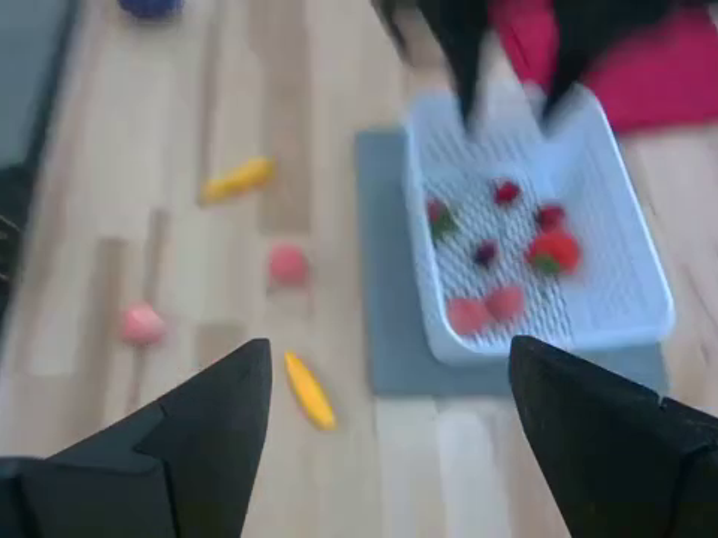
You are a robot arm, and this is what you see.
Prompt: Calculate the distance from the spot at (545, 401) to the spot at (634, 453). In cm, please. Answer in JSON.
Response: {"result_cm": 2.3}

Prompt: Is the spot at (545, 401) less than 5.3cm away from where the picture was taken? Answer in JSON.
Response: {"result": false}

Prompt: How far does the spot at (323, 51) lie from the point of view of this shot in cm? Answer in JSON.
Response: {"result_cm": 48.5}

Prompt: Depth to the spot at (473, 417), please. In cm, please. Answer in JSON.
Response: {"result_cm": 35.5}

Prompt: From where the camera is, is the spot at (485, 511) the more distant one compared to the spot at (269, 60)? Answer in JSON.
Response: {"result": false}

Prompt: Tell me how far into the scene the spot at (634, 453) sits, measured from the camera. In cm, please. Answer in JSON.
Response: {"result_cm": 6.8}

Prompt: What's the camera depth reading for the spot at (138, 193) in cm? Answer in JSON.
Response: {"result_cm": 40.7}

